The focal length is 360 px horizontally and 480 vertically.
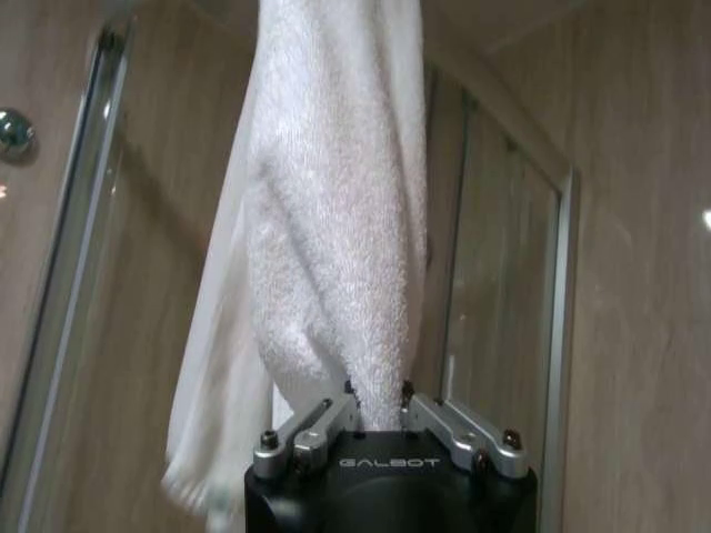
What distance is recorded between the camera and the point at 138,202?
3.261 ft

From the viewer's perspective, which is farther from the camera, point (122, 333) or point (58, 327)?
point (122, 333)

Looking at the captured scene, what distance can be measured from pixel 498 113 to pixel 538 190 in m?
0.183

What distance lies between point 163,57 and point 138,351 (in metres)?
0.628

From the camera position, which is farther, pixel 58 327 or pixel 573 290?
pixel 573 290

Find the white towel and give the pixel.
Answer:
[333,221]

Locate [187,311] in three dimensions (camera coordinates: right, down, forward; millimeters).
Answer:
(-520, 88, 1082)

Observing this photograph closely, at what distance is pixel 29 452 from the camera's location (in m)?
0.547

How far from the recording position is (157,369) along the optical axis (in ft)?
3.397

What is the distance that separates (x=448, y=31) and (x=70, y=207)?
62.7cm

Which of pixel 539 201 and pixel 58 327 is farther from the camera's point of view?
pixel 539 201

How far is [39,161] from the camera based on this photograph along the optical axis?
0.874m

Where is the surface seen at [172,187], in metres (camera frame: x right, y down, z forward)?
(-0.548, -0.186, 1.051)

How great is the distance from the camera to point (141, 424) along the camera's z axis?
100.9 centimetres

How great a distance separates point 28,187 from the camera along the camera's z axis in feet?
2.835

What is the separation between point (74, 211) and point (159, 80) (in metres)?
0.558

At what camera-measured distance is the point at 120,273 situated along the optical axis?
96.9 centimetres

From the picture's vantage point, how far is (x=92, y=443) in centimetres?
93.3
